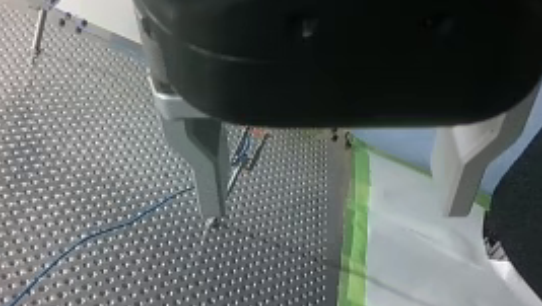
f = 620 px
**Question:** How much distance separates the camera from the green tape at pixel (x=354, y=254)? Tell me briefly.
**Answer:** Estimated at 0.920 metres.

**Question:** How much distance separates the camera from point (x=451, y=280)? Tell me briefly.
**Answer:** Estimated at 0.993 metres.

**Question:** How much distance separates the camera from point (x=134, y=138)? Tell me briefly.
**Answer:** Estimated at 0.925 metres.

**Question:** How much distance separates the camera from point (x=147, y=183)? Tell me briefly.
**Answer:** Estimated at 0.857 metres.

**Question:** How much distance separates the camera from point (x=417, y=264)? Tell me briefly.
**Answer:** Estimated at 0.982 metres.

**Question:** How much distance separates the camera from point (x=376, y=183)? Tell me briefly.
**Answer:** Estimated at 1.111 metres.

